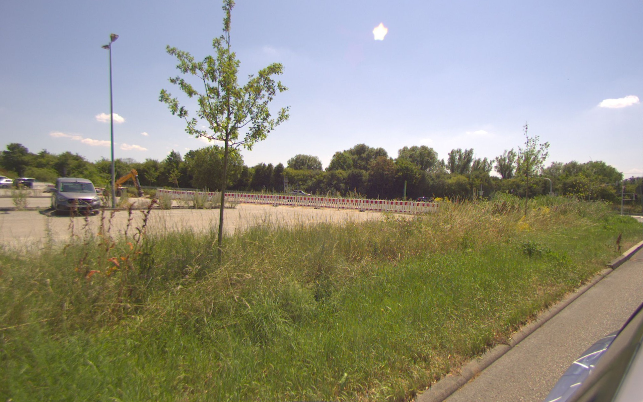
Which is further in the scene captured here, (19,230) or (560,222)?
(560,222)

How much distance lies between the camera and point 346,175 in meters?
80.0

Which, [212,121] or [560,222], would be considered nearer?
[212,121]

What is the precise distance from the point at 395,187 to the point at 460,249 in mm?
72642

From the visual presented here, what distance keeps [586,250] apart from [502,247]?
211cm

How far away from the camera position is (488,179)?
253 ft

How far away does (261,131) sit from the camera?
5.39 meters

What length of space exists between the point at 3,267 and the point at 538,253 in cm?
960

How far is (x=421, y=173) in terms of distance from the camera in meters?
76.6

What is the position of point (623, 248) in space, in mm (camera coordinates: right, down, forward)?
(8333, 1341, 9053)

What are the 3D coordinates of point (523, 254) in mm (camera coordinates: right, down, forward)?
(4773, 1267, 7678)

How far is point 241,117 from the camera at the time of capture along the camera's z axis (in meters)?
5.63

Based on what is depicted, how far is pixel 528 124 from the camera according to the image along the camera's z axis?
1548 cm

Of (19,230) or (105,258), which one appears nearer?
(105,258)

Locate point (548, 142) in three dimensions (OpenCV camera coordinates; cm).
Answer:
(1060, -240, 1521)

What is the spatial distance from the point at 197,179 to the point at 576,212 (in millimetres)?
45525

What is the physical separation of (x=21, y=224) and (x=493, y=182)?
83413 mm

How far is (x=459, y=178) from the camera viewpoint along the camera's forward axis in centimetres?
7365

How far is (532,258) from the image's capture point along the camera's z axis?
6.79 metres

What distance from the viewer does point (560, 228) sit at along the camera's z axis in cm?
1188

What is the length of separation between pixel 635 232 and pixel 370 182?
206 ft

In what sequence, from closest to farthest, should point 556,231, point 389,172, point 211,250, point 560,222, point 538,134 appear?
point 211,250 < point 556,231 < point 560,222 < point 538,134 < point 389,172

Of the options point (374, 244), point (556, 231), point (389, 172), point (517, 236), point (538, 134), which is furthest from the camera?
point (389, 172)
